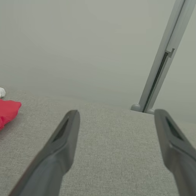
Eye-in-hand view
[request] How far does pixel [131, 123] sit from pixel [155, 89]?
[a] 7.6 inches
[b] 15.7 inches
[c] 32.6 inches
[d] 3.7 inches
[reply] b
[request] Camera distance of pixel [46, 172]?
[a] 2.8 inches
[b] 13.4 inches
[c] 6.1 inches
[reply] a
[request] Could you estimate how far pixel [140, 91] is from the camera?
[a] 48.6 inches
[b] 77.0 inches
[c] 19.4 inches
[d] 30.7 inches
[reply] d
[request] Between pixel [131, 123] and pixel [114, 159], which is further from where the shot was taken?
[a] pixel [114, 159]
[b] pixel [131, 123]
[reply] b
